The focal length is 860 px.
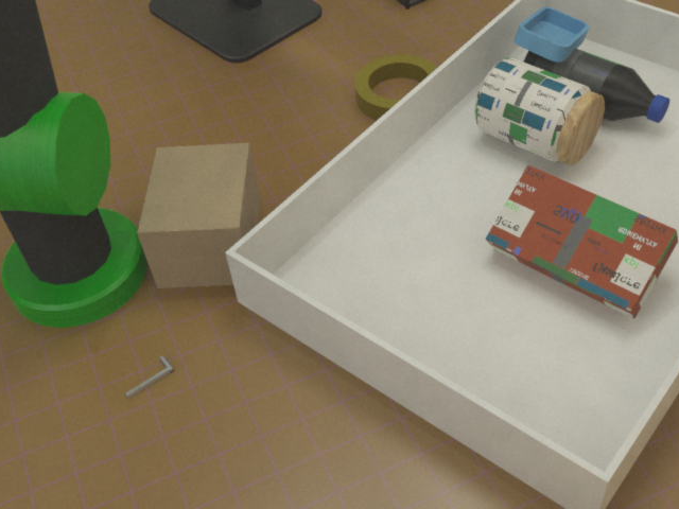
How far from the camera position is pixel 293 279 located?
2.926ft

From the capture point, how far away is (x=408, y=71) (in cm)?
110.1

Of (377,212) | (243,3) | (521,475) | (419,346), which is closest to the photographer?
(521,475)

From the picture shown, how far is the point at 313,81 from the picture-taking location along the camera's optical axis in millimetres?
1121

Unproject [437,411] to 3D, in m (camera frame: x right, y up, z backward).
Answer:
(0.085, -0.137, -0.746)

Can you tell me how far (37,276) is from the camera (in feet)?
2.854

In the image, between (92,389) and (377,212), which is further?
(377,212)

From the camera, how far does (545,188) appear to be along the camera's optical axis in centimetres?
85.6

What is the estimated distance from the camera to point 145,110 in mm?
1106

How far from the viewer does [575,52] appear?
100.9 cm

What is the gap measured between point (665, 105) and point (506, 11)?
229mm

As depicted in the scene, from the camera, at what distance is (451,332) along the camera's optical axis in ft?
2.724

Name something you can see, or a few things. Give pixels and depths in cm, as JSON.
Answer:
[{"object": "box", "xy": [197, 212], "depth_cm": 85.1}, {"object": "tray", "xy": [552, 30], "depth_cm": 104.9}, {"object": "hex key", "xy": [153, 379], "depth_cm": 81.9}]

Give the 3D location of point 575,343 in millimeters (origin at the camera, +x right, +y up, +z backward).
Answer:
(223, -84, -810)

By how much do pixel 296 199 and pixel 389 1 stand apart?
489 mm

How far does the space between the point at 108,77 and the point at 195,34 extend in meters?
0.134

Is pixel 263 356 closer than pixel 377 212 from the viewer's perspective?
Yes

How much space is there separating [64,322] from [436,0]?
697 millimetres
